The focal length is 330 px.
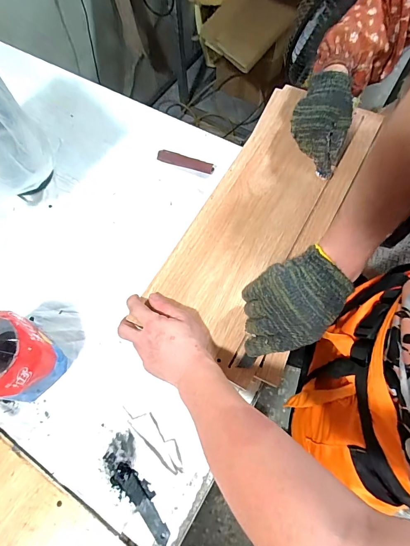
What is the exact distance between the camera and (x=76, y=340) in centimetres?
49.9

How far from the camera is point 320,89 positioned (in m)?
0.480

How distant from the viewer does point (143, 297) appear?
45.5cm

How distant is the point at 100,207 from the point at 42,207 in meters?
0.107

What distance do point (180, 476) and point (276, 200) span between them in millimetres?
411

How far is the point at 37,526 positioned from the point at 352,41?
0.788 meters

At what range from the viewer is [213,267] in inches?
18.61

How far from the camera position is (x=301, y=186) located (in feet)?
1.701

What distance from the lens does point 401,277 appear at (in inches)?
17.12

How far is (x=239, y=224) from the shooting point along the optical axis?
500 mm

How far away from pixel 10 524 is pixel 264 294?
16.60 inches

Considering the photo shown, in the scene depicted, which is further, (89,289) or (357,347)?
(89,289)

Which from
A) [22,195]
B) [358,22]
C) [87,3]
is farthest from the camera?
[87,3]

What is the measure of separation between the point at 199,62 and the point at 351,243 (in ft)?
6.346

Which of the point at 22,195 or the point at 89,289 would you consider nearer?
the point at 89,289

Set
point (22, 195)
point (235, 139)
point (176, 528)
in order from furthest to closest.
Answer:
point (235, 139), point (22, 195), point (176, 528)

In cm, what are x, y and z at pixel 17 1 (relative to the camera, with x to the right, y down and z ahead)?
(-63.3, -92.0, 110.8)

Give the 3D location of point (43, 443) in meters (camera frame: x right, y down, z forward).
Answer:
(-0.217, 0.228, 0.439)

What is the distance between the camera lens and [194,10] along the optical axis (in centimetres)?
145.9

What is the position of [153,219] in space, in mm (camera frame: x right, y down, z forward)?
(-92, -95, 584)

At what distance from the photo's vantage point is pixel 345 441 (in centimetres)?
41.4

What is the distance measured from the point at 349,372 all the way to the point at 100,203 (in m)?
0.487
